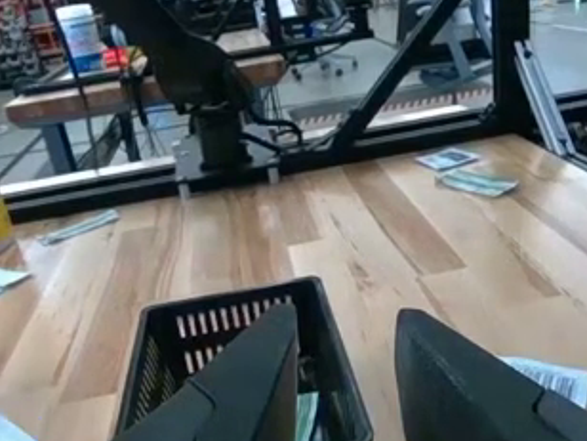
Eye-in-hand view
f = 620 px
(1) Tell me whether point (23, 335) is closer to the camera than point (147, 29). (yes/no)
Solution: yes
(2) If you measured from the camera, would point (2, 367) or point (161, 317) be closer?
Solution: Going with point (161, 317).
(3) Does point (416, 254) fall at a range of less than 300 mm from the camera? (yes/no)
Solution: no
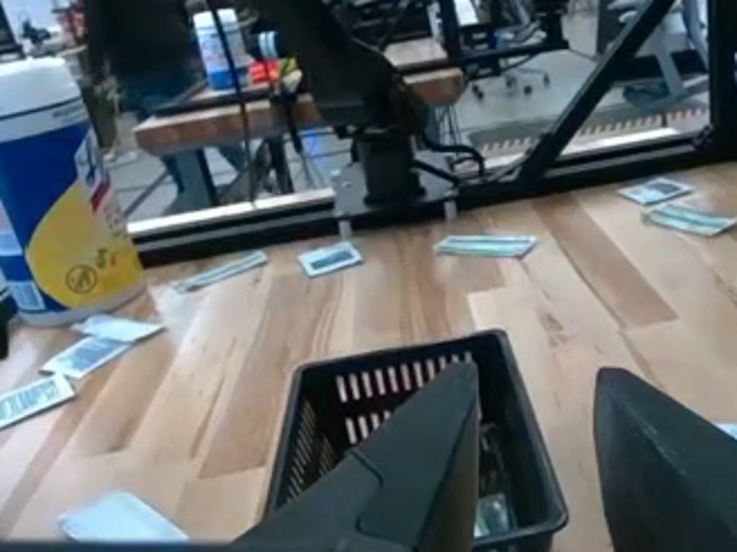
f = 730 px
(4) Tell me whether point (708, 319) is closer to the camera than point (387, 84). (yes/no)
Solution: yes
(5) If you measured from the camera, would point (724, 124) or point (12, 3) be closer?
Solution: Going with point (724, 124).
(6) Does point (439, 236) fall at a range of less than 1000 mm from the camera? (yes/no)
Solution: yes
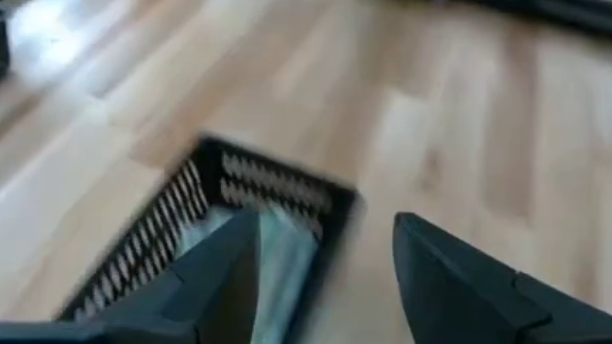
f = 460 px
(7) Tell me whether point (150, 41) is closer to the camera than point (231, 317). (yes/no)
Solution: no
(8) If you measured from the camera, would point (216, 61) or point (152, 159) be closer?
Solution: Going with point (152, 159).
(9) Does point (70, 55) fall at a range of less than 300 mm from the camera? (yes/no)
Solution: no
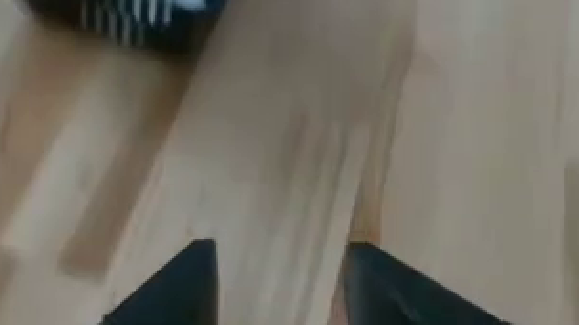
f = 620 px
(10) Tell me whether point (329, 314) is closer to the camera than point (386, 109). (yes/no)
Solution: yes
(11) Does point (163, 27) fall at a range of less than 200 mm from the camera? (yes/no)
Solution: no
